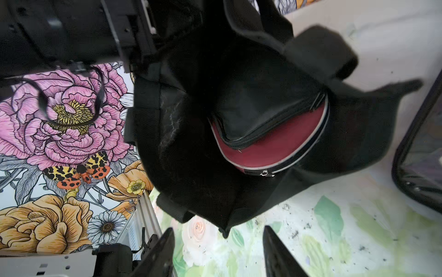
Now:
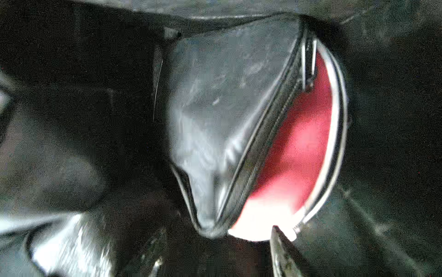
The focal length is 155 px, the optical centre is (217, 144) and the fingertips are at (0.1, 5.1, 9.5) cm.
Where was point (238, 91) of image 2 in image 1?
[283, 93]
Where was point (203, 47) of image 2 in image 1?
[275, 66]
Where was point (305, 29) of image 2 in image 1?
[323, 89]
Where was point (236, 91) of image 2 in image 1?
[282, 93]
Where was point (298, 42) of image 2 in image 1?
[318, 91]
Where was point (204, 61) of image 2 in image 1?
[271, 69]
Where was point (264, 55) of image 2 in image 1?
[303, 87]
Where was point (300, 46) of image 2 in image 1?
[318, 93]
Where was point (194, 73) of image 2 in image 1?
[262, 71]
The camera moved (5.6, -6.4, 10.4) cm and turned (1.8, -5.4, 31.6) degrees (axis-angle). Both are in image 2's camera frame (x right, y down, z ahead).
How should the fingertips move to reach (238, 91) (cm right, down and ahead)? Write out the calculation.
Same point in image 1: (283, 93)
Lens distortion: small, but non-square pixels can throw off triangulation
Depth by eye: about 11.3 cm
Right of the camera: about 1.6 cm
Down from the camera: about -3.6 cm
From the fingertips = (right, down, depth) - fingertips = (1.6, -3.6, 11.3) - (0.1, 5.1, 9.5) = (1.5, -8.7, 1.8) cm
If I closed now, would that point be between the fingertips? no
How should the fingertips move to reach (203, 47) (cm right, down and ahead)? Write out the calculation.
Same point in image 1: (275, 66)
Lens distortion: small, but non-square pixels can throw off triangulation
Depth by eye: about 14.6 cm
Right of the camera: about -1.3 cm
Down from the camera: about -8.5 cm
From the fingertips = (right, down, depth) - fingertips = (-1.3, -8.5, 14.6) - (0.1, 5.1, 9.5) = (-1.4, -13.6, 5.1) cm
If I closed now, would that point be between the fingertips? no
